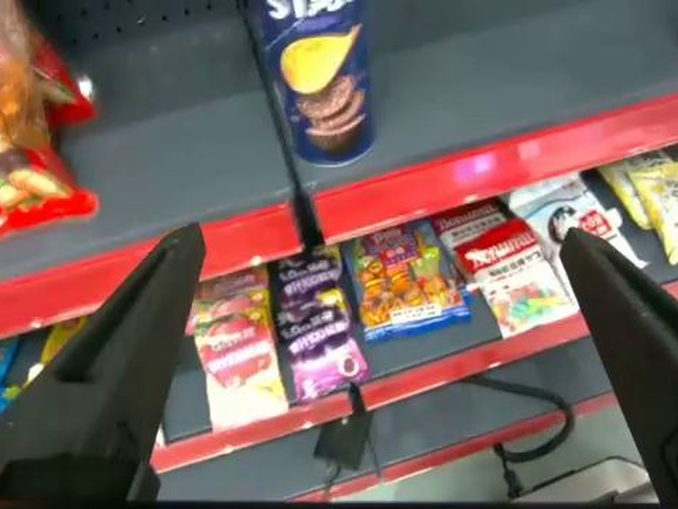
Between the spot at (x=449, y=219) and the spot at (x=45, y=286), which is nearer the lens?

The spot at (x=45, y=286).

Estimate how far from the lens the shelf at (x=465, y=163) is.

13.6 inches.

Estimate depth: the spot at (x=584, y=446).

40.5 inches.

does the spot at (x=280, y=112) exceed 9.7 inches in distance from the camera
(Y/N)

Y.

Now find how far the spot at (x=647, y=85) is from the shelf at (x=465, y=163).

6.4 inches.

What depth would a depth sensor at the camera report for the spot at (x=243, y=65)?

17.6 inches.

